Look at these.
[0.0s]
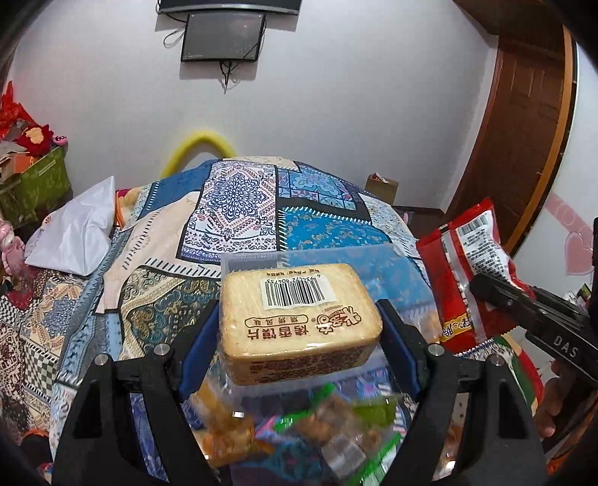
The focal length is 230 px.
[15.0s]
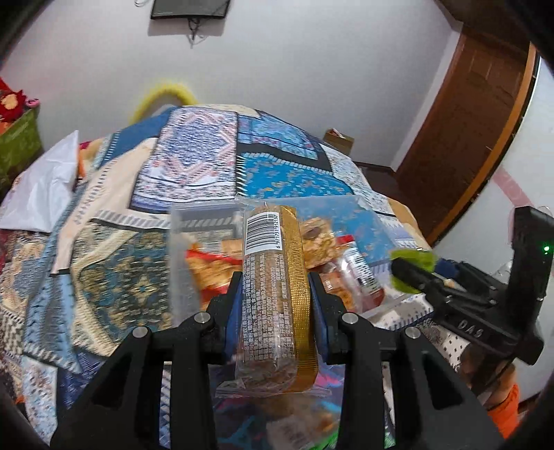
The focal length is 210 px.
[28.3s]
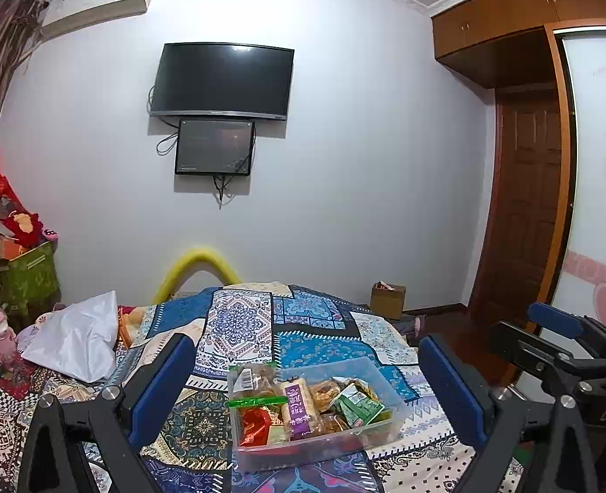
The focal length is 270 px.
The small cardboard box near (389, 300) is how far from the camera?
58.4 inches
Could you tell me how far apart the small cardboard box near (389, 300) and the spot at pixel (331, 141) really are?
38.4 inches
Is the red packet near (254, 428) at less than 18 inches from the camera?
yes
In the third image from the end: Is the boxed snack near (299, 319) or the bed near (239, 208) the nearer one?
the boxed snack
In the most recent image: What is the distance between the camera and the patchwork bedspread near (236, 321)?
24.5 inches
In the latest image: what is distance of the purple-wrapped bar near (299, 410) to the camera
12.3 inches
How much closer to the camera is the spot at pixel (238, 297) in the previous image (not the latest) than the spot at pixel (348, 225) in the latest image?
60.7 inches
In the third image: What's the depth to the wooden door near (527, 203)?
57.8 inches
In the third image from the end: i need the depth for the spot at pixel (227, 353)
3.2 inches
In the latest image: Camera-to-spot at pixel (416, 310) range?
78.5 inches
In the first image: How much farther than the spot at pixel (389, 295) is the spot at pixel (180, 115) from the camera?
25.8 inches
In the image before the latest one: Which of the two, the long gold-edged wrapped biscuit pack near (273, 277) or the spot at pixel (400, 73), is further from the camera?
the spot at pixel (400, 73)
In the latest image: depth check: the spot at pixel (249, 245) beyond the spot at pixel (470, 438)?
yes
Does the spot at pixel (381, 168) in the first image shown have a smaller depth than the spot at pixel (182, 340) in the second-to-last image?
no
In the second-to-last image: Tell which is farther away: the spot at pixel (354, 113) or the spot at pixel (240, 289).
the spot at pixel (354, 113)
